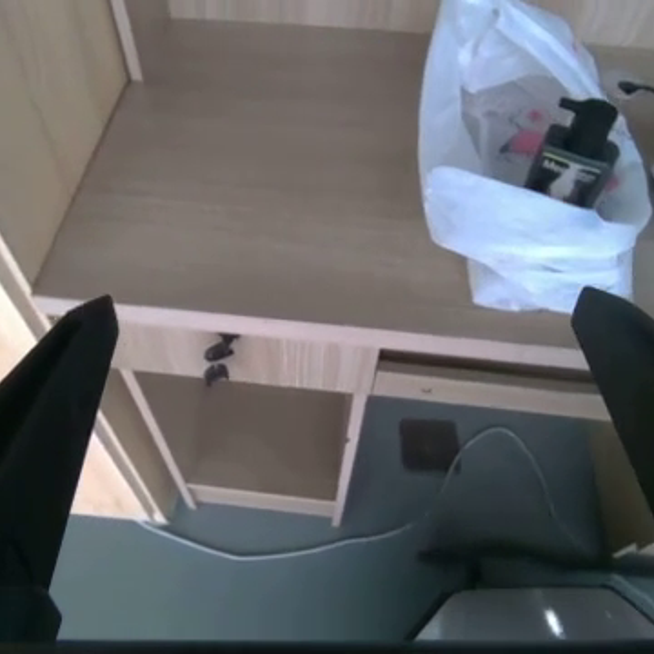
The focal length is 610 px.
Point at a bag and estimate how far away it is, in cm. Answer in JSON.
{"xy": [547, 247], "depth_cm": 44.9}
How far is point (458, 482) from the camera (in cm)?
118.6
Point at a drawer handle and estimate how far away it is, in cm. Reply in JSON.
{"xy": [220, 351], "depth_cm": 57.2}
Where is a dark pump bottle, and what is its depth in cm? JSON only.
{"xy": [571, 169], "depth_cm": 51.1}
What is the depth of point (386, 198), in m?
0.610
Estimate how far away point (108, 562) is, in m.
1.125
